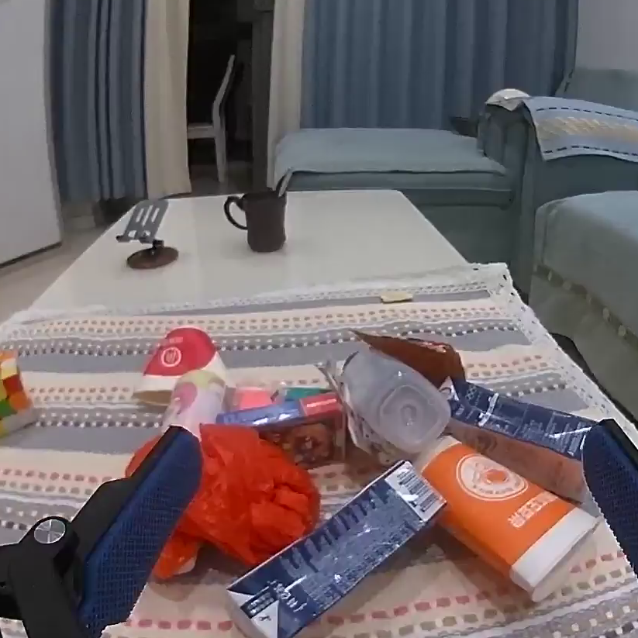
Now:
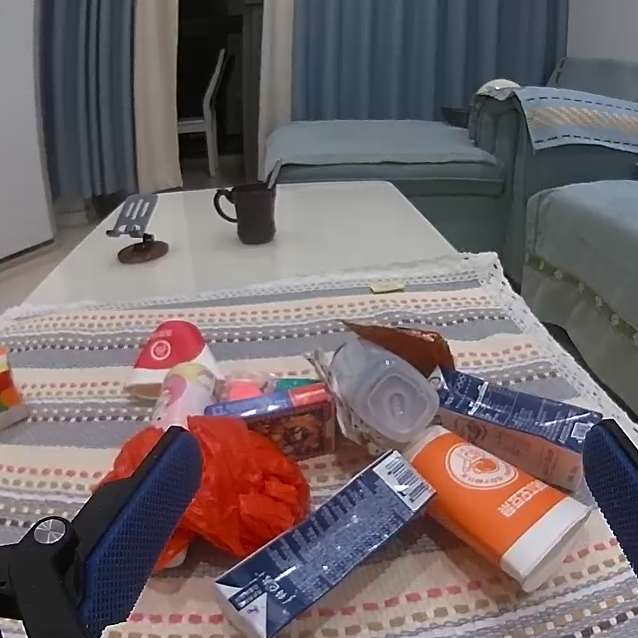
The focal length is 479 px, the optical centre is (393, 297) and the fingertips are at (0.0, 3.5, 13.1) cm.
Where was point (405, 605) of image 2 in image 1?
[414, 614]
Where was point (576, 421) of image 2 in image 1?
[585, 433]
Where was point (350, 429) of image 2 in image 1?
[361, 439]
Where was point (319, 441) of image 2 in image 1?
[329, 450]
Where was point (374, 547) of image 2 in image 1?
[385, 557]
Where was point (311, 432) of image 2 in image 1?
[321, 441]
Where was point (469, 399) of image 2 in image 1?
[479, 410]
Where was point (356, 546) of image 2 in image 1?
[368, 556]
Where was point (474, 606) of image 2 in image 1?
[482, 616]
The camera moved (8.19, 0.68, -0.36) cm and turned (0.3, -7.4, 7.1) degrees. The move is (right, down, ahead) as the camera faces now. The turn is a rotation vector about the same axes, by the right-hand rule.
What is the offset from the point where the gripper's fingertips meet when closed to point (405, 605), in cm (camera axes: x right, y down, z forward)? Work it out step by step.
In image 1: (414, 614)
Lens distortion: too large to triangulate
Depth by eye ≈ 23.3 cm
Right of the camera ≈ 0.7 cm
Down from the camera ≈ 17.7 cm
From the fingertips = (right, down, depth) - fingertips = (0.7, 17.7, 23.3) - (0.0, 3.5, 13.1) = (0.7, 14.2, 10.2) cm
Would closing now pinch that exact spot? no
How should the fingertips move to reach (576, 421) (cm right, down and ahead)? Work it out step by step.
In image 1: (585, 433)
Lens distortion: too large to triangulate
Depth by eye ≈ 30.4 cm
Right of the camera ≈ 12.5 cm
Down from the camera ≈ 8.5 cm
From the fingertips = (right, down, depth) - fingertips = (12.5, 8.5, 30.4) - (0.0, 3.5, 13.1) = (12.5, 5.0, 17.3) cm
Would closing now pinch that exact spot? no
